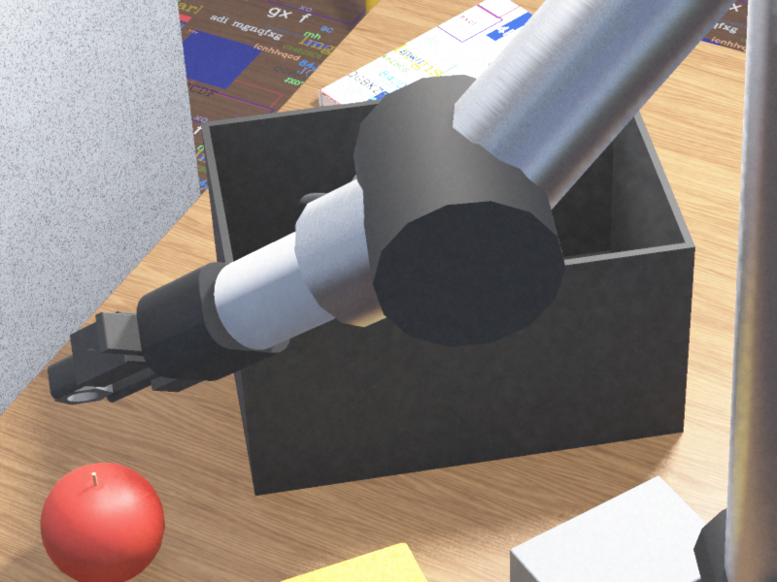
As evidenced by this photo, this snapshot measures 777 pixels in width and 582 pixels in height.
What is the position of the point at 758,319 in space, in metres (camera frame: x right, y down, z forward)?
(0.185, 0.014, 1.171)

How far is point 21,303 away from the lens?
216.7 cm

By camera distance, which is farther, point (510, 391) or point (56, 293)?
point (56, 293)

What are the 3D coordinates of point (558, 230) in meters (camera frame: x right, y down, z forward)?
(0.127, -0.045, 1.743)

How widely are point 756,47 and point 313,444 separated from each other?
587mm

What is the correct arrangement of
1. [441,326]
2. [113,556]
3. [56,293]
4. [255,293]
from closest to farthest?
[441,326] < [255,293] < [113,556] < [56,293]

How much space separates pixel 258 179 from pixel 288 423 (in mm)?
202

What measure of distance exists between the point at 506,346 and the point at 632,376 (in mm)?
97

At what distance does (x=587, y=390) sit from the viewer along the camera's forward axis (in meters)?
1.580

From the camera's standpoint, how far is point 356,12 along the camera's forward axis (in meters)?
3.158

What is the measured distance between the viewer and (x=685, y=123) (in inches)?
74.08

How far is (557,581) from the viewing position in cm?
146.6

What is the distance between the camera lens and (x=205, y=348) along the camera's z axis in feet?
3.548

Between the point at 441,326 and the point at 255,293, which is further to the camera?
the point at 255,293

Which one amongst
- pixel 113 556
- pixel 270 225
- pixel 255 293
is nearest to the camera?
pixel 255 293

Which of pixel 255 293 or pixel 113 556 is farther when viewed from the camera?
pixel 113 556

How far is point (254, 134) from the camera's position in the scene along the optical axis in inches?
64.43

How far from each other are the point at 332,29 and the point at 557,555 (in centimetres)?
173.7

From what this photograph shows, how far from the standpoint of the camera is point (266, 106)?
9.873 feet

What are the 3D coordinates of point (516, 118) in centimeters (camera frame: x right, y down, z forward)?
(5.3, -7.2, 97.4)

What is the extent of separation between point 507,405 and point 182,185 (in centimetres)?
87.3

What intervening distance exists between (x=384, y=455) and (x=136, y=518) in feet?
0.608

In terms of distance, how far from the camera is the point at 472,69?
192.0 centimetres
